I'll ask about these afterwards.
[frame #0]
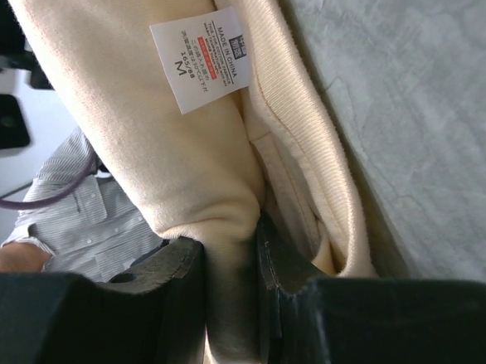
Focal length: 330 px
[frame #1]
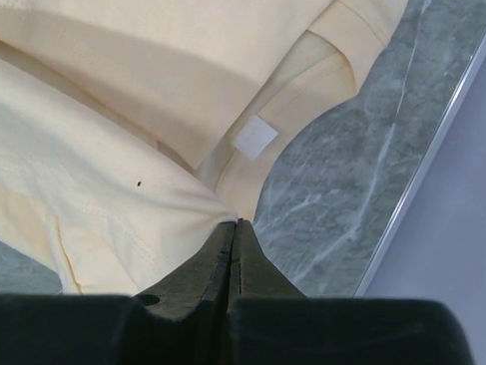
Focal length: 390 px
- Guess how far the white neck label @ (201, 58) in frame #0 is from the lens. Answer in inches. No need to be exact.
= 4
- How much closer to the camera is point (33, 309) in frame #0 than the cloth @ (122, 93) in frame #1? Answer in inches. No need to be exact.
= 8
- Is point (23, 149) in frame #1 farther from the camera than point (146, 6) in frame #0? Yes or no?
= yes
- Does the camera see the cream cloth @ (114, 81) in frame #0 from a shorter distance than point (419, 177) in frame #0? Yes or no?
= no
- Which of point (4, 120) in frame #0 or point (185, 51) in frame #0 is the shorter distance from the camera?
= point (185, 51) in frame #0
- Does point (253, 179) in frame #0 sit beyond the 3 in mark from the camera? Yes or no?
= yes
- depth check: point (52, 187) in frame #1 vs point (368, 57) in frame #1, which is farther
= point (368, 57) in frame #1
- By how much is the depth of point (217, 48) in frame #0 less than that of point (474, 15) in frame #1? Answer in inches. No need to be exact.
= 7
